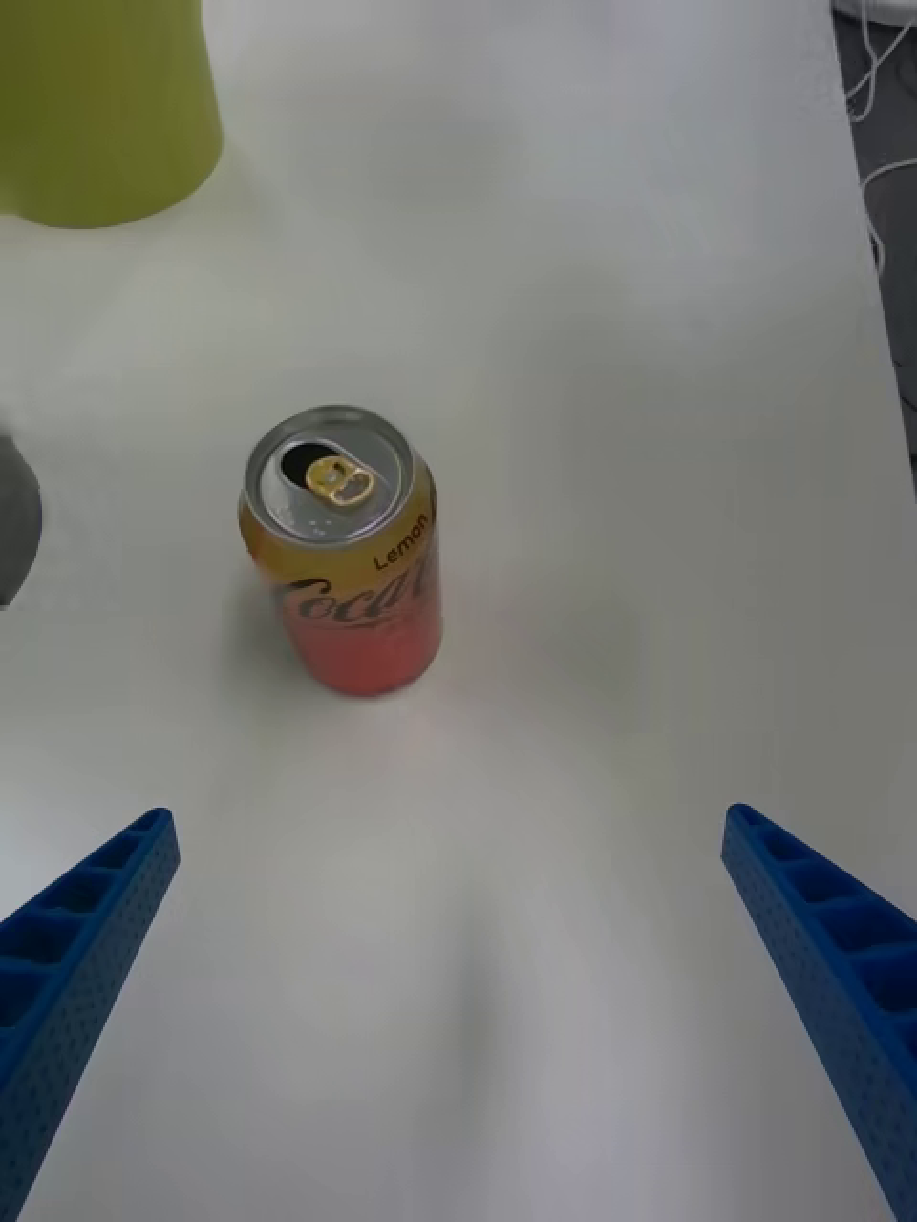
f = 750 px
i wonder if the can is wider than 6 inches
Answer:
No.
